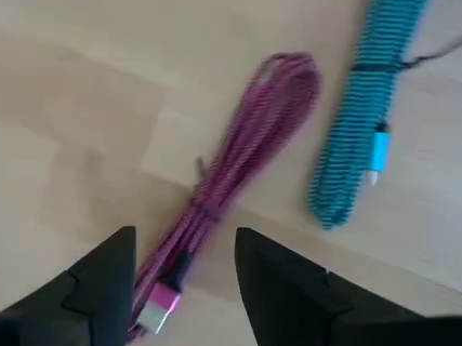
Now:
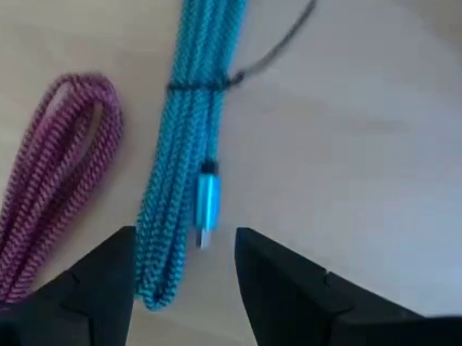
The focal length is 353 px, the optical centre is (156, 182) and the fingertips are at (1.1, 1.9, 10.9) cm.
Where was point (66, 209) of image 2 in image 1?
[266, 155]
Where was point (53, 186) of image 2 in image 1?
[260, 138]
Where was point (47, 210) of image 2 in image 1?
[251, 155]
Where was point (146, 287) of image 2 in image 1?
[327, 213]
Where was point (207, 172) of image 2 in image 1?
[380, 131]
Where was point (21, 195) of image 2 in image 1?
[233, 143]
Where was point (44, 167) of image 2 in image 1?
[255, 124]
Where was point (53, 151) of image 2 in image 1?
[263, 112]
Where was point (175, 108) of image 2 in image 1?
[364, 84]
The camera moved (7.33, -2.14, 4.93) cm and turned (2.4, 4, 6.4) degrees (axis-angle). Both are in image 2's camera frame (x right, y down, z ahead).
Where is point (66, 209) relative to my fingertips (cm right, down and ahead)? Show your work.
Match in image 1: (266, 155)
Lens distortion: small
With the camera's turn undone = (266, 155) rotated by (-2.4, -4, -6.4) degrees = (236, 160)
Parallax in x = 236 - 66 = 170 px
Pixels from centre = 236 - 156 = 80 px
Depth = (focal length × move right - pixels from centre × move ahead) / parallax = (353 × 7.33 - 80 × 4.93) / 170 = (2587.49 - 394.4) / 170 = 2193.09 / 170 = 12.9 cm
Right of the camera = (x - centre x) × depth / focal length = (66 - 156) × 12.9 / 353 = -3.3 cm
Down from the camera = (y - centre y) × depth / focal length = (209 - 182) × 12.9 / 353 = 1.0 cm
From the fingertips = (right, down, depth) - fingertips = (-3.3, 1.0, 12.9) - (1.1, 1.9, 10.9) = (-4.4, -0.9, 2.0) cm
Would the fingertips close on that exact spot? no
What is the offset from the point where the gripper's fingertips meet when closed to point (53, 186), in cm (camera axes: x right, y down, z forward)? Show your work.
Match in image 1: (260, 138)
Lens distortion: small
With the camera's turn undone = (260, 138) rotated by (-2.4, -4, -6.4) degrees = (229, 144)
Parallax in x = 229 - 53 = 176 px
Pixels from centre = 229 - 156 = 73 px
Depth = (focal length × move right - pixels from centre × move ahead) / parallax = (353 × 7.33 - 73 × 4.93) / 176 = (2587.49 - 359.89) / 176 = 2227.6 / 176 = 12.7 cm
Right of the camera = (x - centre x) × depth / focal length = (53 - 156) × 12.7 / 353 = -3.7 cm
Down from the camera = (y - centre y) × depth / focal length = (186 - 182) × 12.7 / 353 = 0.1 cm
From the fingertips = (right, down, depth) - fingertips = (-3.7, 0.1, 12.7) - (1.1, 1.9, 10.9) = (-4.8, -1.8, 1.8) cm
Would the fingertips close on that exact spot? no
